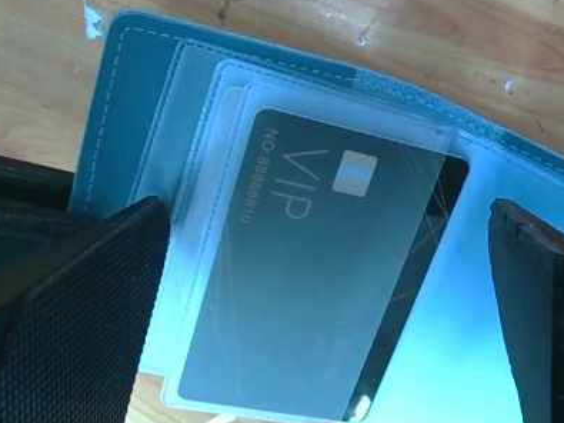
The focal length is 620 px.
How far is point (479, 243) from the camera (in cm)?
15.9
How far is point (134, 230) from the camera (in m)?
0.126
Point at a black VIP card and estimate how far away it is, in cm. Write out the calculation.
Position in the image: (343, 196)
Endpoints: (219, 250), (412, 303)
Size in pixels = √((412 - 219)² + (303 - 250)²) = 200 px
Physical size ≈ 5.2 cm
Distance = focal length · physical size / size in pixels = 620 · 5.2 / 200 = 16.1 cm
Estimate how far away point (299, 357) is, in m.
0.163
